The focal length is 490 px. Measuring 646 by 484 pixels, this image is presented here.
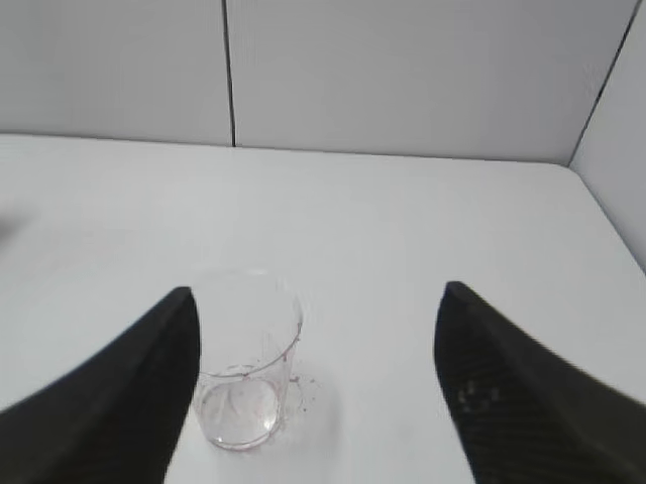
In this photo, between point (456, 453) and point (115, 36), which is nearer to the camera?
point (456, 453)

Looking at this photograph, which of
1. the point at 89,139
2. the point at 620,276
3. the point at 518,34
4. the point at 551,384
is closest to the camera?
the point at 551,384

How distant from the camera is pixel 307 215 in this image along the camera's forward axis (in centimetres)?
46.6

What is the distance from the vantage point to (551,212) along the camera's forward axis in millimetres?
484

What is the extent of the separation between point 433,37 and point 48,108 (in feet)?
1.389

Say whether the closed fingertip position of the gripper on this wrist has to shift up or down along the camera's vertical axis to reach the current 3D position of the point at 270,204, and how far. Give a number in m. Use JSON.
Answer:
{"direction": "up", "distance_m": 0.044}

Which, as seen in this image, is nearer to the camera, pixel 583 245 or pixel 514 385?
pixel 514 385

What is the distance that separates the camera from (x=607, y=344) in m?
0.365

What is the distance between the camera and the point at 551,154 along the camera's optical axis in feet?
1.898

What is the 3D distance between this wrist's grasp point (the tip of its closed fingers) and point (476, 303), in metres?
0.037

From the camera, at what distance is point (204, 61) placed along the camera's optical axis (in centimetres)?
51.7

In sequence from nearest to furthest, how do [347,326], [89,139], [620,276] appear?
[347,326] → [620,276] → [89,139]

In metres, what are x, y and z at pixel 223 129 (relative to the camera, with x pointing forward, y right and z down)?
(0.567, -0.116, -0.108)

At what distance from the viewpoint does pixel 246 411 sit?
0.861ft

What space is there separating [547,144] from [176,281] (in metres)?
0.434

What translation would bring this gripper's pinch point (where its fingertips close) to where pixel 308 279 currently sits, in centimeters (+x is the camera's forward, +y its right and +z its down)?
(28.1, -1.2, 2.0)

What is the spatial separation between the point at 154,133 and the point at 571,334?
0.468 metres

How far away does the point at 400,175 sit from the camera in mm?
524

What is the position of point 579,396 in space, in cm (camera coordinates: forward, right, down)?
(7.4, 3.8, 2.6)

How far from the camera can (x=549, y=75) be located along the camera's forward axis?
20.38 inches

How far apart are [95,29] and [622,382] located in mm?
550

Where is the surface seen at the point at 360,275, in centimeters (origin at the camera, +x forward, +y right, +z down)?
(40.8, 2.9, 4.3)

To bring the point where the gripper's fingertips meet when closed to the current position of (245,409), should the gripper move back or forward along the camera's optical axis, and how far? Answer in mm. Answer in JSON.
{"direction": "forward", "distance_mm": 139}

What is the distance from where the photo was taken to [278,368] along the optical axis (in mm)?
246

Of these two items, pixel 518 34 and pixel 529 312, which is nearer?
pixel 529 312

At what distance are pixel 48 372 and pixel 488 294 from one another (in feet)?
1.057

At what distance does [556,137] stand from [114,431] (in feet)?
1.922
